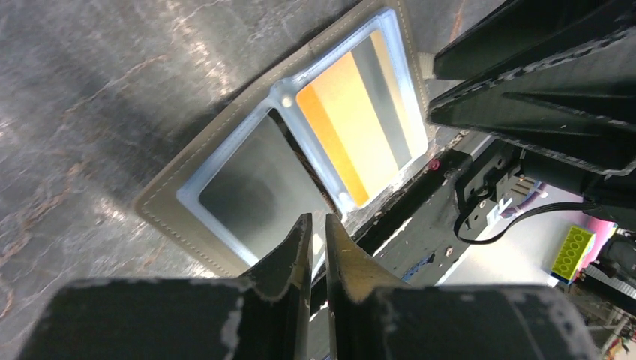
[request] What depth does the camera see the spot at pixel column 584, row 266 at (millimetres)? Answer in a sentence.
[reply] The camera sees the spot at pixel column 584, row 266 at a depth of 622 millimetres.
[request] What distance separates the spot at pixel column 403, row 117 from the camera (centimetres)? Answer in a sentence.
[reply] Seen from the camera, the spot at pixel column 403, row 117 lies at a depth of 19.1 centimetres.
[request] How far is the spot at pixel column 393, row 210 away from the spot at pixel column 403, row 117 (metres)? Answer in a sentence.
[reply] Between the spot at pixel column 393, row 210 and the spot at pixel column 403, row 117, the distance is 0.094 metres.
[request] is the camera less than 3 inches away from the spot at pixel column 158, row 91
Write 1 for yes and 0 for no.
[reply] 0
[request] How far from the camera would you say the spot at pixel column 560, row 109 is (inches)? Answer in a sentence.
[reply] The spot at pixel column 560, row 109 is at a depth of 5.1 inches.
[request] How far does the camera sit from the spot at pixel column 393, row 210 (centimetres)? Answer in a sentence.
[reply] The spot at pixel column 393, row 210 appears at a camera distance of 26.1 centimetres.
